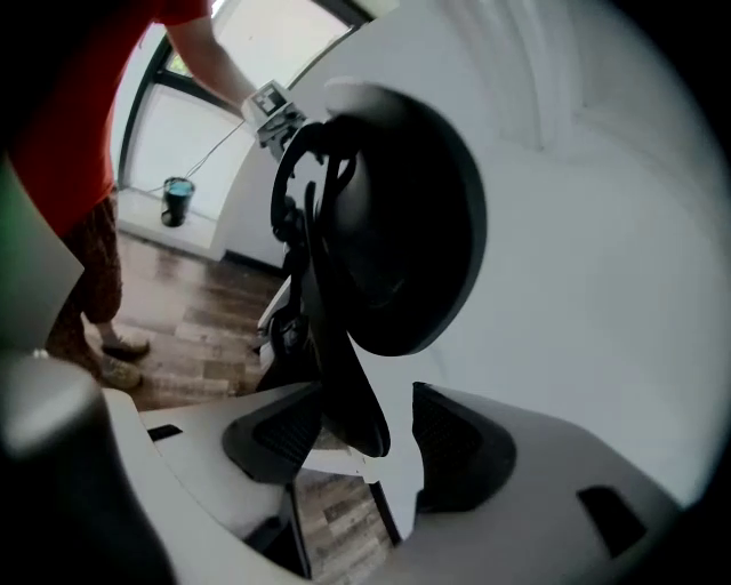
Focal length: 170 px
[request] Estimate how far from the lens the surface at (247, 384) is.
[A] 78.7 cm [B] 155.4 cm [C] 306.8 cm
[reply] A
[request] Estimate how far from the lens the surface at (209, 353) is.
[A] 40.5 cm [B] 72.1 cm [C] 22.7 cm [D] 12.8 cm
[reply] B
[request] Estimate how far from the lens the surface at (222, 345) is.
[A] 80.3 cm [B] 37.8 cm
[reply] A
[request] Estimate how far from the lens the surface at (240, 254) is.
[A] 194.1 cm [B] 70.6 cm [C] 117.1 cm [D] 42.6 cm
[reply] C
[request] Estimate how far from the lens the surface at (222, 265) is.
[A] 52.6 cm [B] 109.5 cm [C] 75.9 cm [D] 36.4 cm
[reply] B
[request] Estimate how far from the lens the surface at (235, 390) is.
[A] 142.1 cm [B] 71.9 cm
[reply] B
